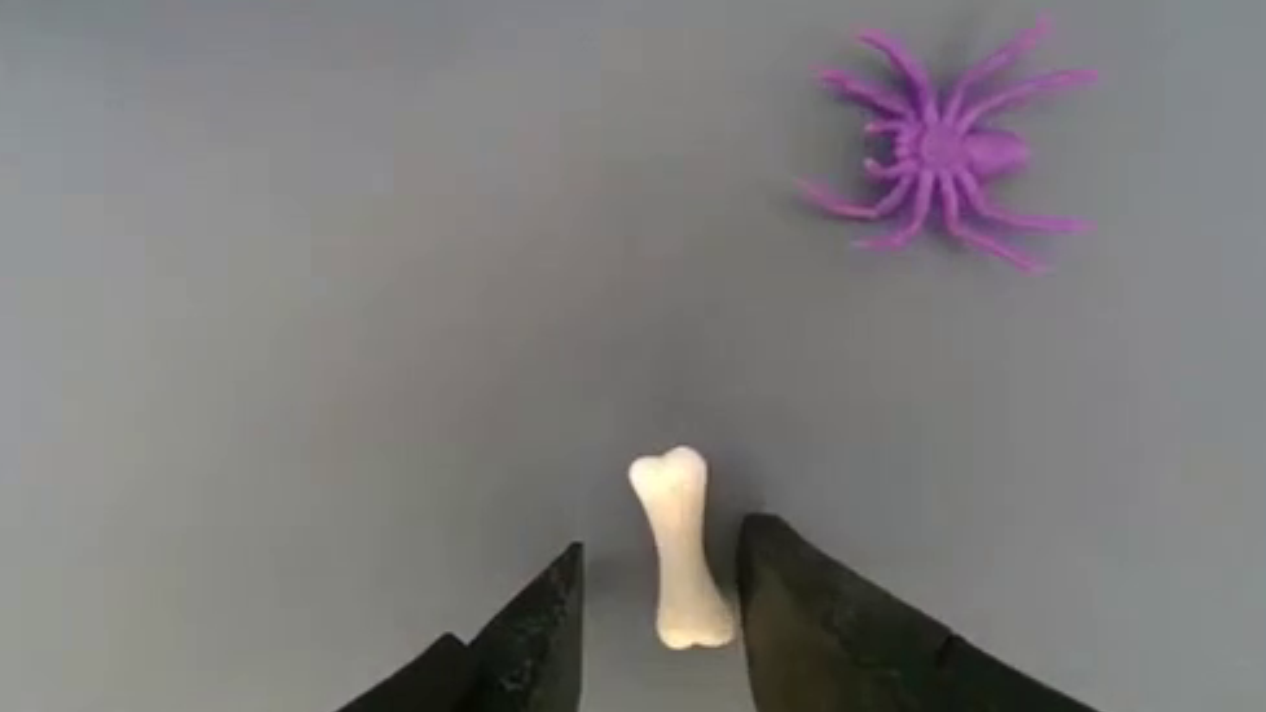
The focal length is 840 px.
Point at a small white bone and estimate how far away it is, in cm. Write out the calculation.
Location: (666, 477)
Edges: (664, 454), (699, 643)
Apparent size = √((699 - 664)² + (643 - 454)²) = 192 px
Physical size ≈ 2.4 cm
Depth = focal length · physical size / apparent size = 840 · 2.4 / 192 = 10.5 cm
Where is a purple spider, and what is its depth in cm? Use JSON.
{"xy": [954, 154], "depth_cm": 9.5}
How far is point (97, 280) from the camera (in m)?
0.10
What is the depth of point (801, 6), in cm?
9.5
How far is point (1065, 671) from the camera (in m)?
0.10
